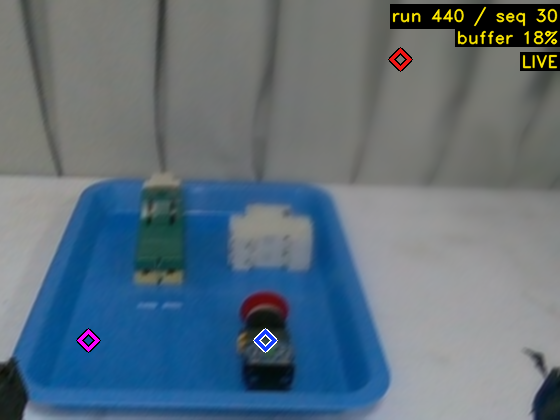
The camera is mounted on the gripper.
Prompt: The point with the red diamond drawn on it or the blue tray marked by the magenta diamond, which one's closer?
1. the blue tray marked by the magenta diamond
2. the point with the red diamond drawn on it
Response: 1. the blue tray marked by the magenta diamond

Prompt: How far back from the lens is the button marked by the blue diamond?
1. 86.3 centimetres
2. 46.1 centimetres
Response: 2. 46.1 centimetres

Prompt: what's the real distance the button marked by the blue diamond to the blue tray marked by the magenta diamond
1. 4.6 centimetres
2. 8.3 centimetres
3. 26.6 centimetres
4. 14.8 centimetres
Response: 4. 14.8 centimetres

